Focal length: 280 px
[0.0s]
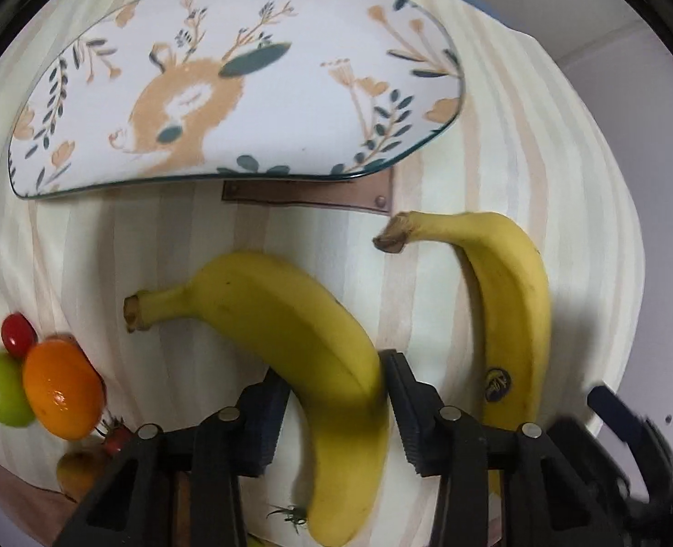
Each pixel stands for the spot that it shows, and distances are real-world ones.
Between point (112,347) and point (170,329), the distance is 42 millimeters.
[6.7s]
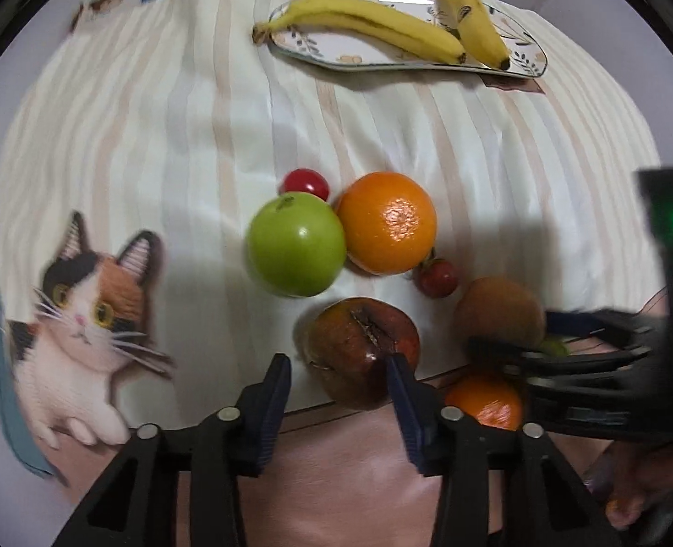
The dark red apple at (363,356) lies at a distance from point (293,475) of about 117 millimeters.
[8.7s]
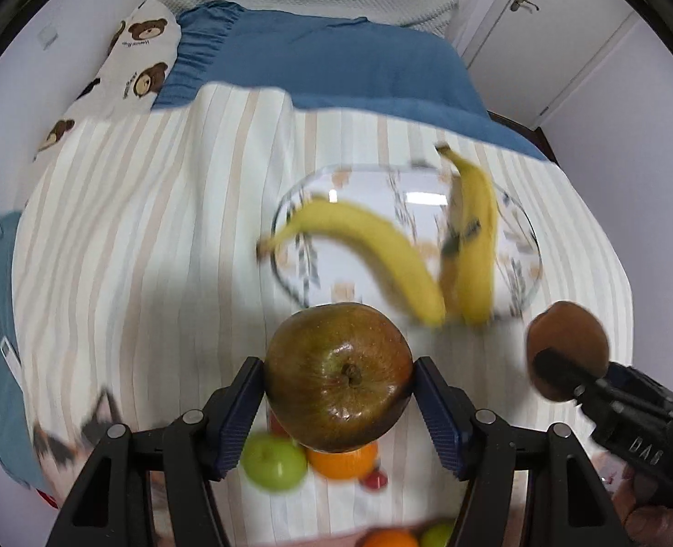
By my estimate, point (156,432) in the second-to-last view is 62 millimeters from the camera.
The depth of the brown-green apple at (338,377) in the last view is 93 millimeters.
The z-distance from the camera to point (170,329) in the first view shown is 108 millimeters.
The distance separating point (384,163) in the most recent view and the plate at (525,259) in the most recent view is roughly 191 millimeters.
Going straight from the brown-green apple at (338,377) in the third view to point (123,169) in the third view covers 329 millimeters.
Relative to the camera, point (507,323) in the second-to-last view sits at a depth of 144 millimeters.
